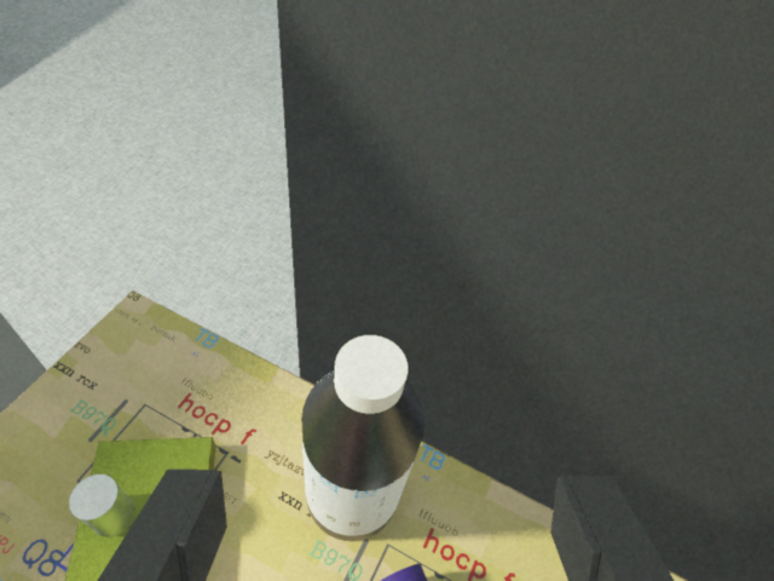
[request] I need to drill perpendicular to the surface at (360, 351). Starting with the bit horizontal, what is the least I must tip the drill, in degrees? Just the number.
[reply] 90
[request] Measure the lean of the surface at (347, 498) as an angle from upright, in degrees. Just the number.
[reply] 0
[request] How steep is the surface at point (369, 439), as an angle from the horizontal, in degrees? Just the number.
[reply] 63
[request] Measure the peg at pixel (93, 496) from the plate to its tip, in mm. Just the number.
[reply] 37
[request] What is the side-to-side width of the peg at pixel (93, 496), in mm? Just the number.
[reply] 24
